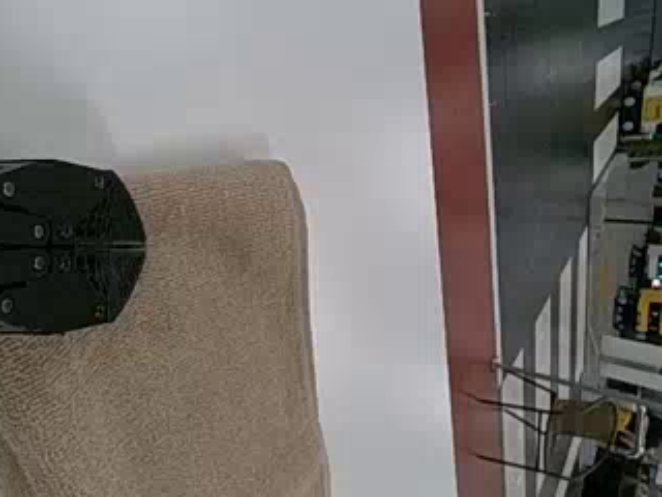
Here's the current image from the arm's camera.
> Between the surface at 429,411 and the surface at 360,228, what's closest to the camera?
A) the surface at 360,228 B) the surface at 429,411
A)
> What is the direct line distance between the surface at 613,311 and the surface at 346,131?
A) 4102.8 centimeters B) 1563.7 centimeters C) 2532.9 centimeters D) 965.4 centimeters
D)
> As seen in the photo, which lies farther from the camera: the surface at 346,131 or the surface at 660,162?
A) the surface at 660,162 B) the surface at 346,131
A)
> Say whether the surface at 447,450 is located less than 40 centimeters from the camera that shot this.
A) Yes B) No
B)
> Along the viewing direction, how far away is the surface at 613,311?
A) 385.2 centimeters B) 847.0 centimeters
B)
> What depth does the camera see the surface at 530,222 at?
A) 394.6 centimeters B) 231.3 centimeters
A)
